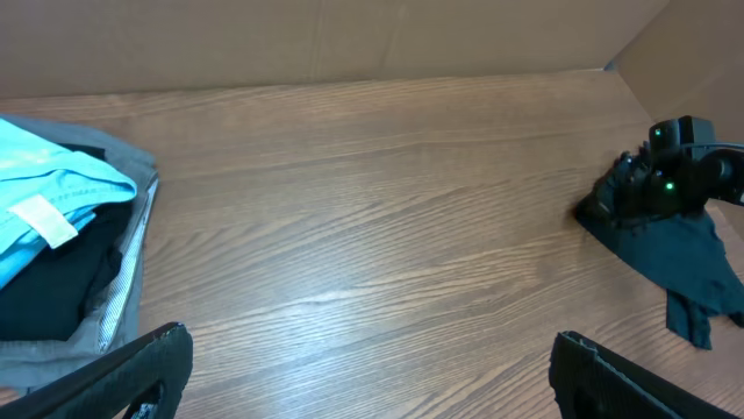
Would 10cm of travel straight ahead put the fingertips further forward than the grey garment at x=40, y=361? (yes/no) no
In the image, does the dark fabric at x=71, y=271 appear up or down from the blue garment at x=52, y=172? down
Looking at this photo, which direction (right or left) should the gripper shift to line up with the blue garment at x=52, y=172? left
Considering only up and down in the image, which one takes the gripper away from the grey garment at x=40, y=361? up
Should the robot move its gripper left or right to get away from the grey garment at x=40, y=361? right
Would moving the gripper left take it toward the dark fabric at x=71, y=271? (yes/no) yes
